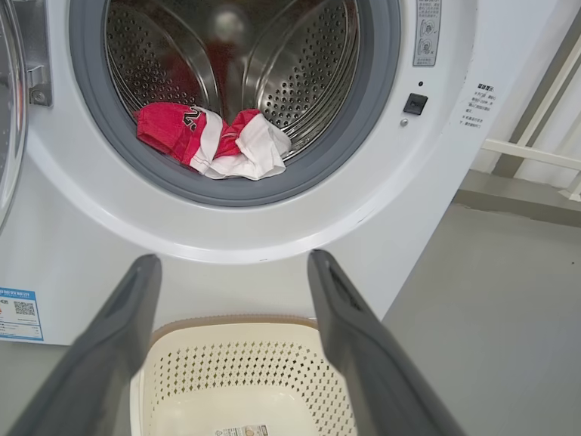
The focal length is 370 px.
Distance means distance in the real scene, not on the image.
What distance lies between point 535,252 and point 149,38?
3.881 ft

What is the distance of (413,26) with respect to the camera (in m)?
0.349

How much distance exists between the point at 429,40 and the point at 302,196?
20.7 centimetres

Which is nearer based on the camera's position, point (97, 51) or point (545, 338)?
point (97, 51)

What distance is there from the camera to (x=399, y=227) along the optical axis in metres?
0.474

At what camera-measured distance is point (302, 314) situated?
1.778 feet

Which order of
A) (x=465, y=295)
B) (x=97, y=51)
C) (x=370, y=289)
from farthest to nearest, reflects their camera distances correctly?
(x=465, y=295) > (x=370, y=289) > (x=97, y=51)

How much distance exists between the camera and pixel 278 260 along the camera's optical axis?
474 millimetres

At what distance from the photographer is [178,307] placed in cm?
49.6

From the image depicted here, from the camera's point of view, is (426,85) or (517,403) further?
(517,403)

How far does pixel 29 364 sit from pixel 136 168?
1.170 ft

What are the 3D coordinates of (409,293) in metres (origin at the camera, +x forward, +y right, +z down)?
(0.848, 0.256, 0.165)

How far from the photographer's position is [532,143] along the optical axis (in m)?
1.329

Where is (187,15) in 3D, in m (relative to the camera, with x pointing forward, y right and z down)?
(0.565, -0.166, -0.329)

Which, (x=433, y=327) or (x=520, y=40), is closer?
(x=520, y=40)

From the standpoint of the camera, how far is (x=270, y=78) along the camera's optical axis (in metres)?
0.640

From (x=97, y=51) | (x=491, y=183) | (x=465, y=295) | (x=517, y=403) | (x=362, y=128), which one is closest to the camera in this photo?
(x=97, y=51)

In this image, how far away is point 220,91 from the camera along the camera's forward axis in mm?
642

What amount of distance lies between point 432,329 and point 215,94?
2.027 ft

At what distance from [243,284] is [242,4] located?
430mm

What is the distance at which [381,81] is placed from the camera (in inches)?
14.73

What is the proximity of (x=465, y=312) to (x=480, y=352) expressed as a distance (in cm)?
10.3

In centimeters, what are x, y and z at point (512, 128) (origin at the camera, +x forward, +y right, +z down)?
(133.4, 75.8, -31.0)
